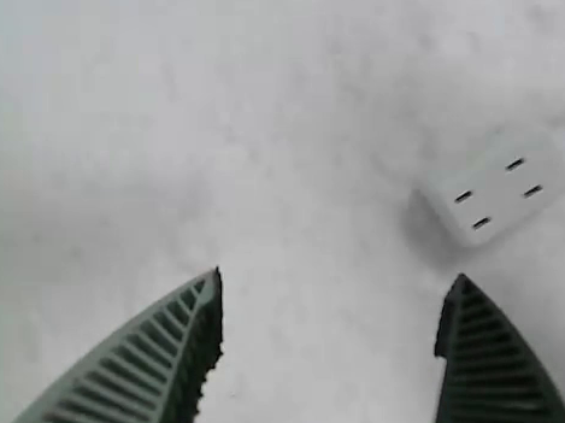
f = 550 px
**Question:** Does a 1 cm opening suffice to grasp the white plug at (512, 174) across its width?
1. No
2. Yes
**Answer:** 1.

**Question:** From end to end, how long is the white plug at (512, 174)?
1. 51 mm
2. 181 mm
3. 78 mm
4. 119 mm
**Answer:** 1.

